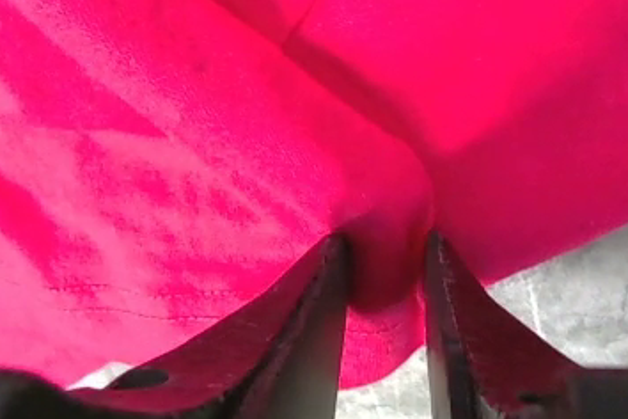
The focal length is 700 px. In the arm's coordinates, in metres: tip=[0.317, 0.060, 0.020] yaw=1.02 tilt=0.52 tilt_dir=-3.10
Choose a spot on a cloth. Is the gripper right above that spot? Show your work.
Cloth: at (185, 9)
Where the gripper would land: (384, 253)
Offset right in the image ≈ -0.036 m
Offset up in the image ≈ 0.052 m
Image right, in the arm's axes = (cos(yaw), sin(yaw)) = (cos(1.02), sin(1.02)) = (0.523, 0.852)
Image up, in the arm's axes = (-sin(yaw), cos(yaw)) = (-0.852, 0.523)
Move = offset right · image right + offset up · image up = -0.036 · (0.523, 0.852) + 0.052 · (-0.852, 0.523) = (-0.063, -0.003) m
Target = tip + move = (0.317, 0.060) + (-0.063, -0.003) = (0.254, 0.057) m
Distance to move = √((-0.063)² + (-0.003)²) = 0.063 m
Lined up (within 0.02 m)? 0.063 ≥ 0.02, so no
